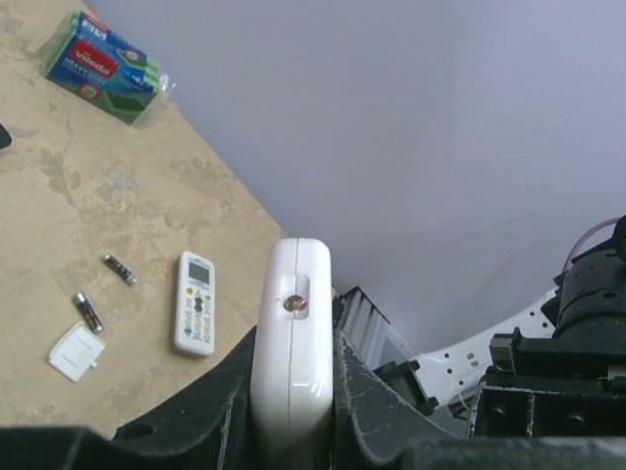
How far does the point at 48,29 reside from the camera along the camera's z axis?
650mm

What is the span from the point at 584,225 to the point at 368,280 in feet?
1.186

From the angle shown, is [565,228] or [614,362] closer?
[614,362]

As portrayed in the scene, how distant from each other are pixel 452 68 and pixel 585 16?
176 mm

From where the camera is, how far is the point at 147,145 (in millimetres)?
673

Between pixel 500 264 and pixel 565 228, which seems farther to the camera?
pixel 500 264

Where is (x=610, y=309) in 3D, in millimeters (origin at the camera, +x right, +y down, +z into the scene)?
(141, 35, 218)

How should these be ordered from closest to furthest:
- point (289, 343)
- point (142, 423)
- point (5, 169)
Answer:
point (142, 423), point (289, 343), point (5, 169)

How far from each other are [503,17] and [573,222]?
319 mm

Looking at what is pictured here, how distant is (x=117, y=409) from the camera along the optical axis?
43.4cm

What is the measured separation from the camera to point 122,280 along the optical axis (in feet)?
1.693

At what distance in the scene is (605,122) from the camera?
65.4 cm

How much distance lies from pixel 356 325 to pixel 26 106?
0.570 meters

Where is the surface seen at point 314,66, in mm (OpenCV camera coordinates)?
(2, -258, 738)

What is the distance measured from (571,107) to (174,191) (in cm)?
56.8

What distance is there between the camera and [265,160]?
82.2 cm

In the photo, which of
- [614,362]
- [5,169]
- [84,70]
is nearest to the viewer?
[614,362]

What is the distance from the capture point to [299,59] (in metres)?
0.740

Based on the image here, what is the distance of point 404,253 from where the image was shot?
0.820m

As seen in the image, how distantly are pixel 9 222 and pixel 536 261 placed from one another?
0.722m

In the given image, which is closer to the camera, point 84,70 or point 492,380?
point 492,380

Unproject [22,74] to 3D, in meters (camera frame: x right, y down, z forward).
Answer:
(-0.344, -0.189, 0.573)

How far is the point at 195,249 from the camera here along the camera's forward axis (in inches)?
24.79
